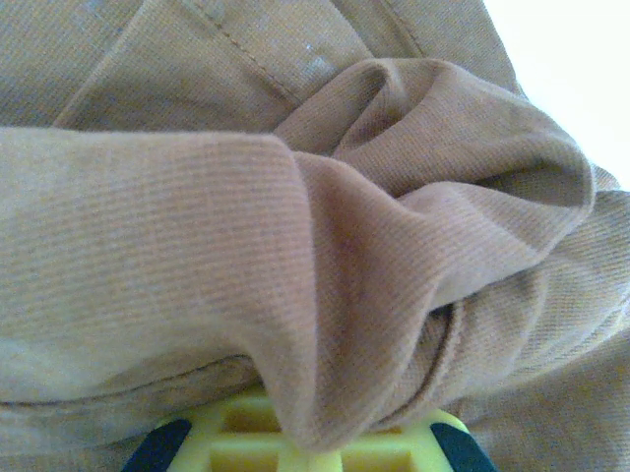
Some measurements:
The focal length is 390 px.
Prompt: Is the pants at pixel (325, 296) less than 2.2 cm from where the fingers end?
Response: no

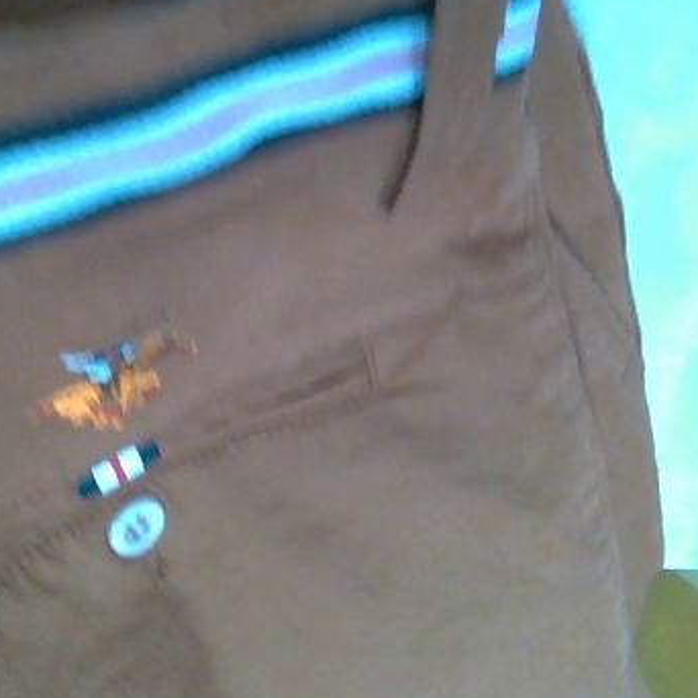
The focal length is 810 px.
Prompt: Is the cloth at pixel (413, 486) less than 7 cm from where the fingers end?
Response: no

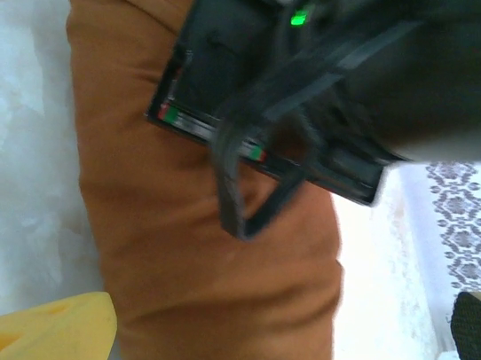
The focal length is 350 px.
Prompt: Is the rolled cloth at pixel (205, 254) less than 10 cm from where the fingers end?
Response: yes

